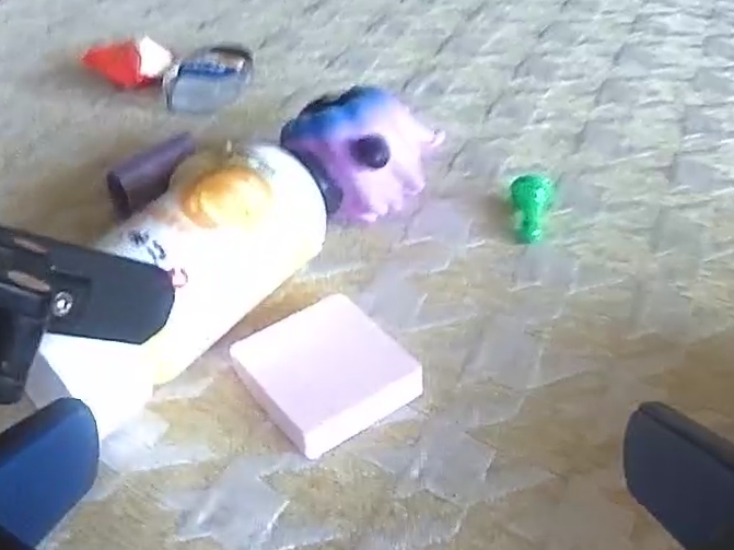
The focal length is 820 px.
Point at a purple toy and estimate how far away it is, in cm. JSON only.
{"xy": [360, 140], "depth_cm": 26.7}
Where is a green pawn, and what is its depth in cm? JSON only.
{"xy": [531, 195], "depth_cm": 29.5}
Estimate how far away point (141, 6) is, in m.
0.466
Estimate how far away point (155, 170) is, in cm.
29.8
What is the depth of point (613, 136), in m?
0.349
